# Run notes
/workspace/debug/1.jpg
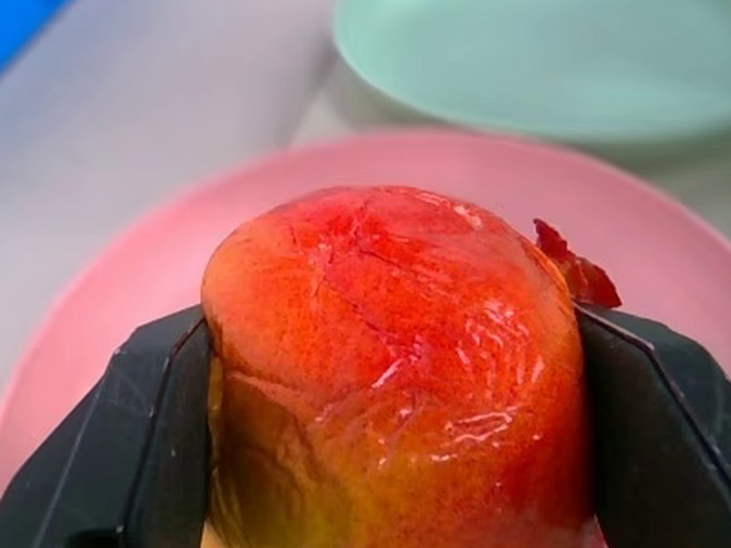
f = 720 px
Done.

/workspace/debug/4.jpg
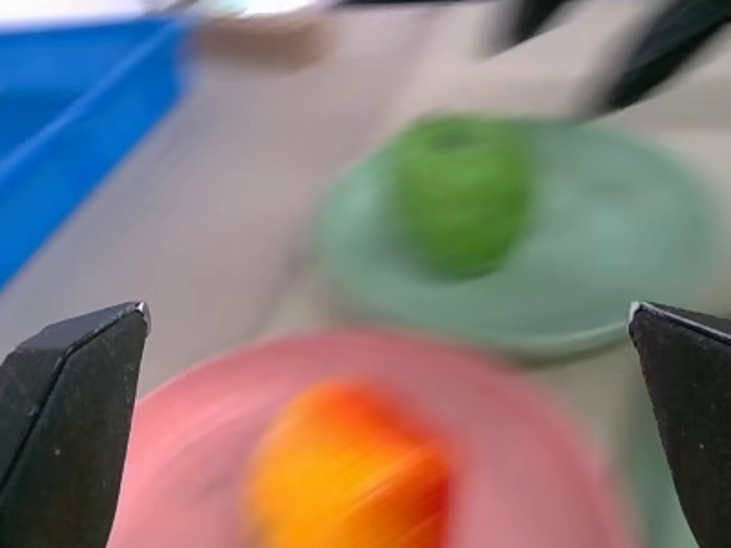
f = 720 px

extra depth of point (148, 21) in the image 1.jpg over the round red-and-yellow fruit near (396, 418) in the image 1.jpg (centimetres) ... 31.7
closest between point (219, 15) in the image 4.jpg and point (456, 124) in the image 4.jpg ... point (456, 124) in the image 4.jpg
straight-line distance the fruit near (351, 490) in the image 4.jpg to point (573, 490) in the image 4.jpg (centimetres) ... 8.3
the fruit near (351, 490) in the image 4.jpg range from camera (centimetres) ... 19.9
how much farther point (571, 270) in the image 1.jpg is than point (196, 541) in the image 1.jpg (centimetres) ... 2.4
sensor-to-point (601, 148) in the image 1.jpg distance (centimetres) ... 23.2
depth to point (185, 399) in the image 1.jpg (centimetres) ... 8.0
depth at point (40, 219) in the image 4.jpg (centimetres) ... 42.3
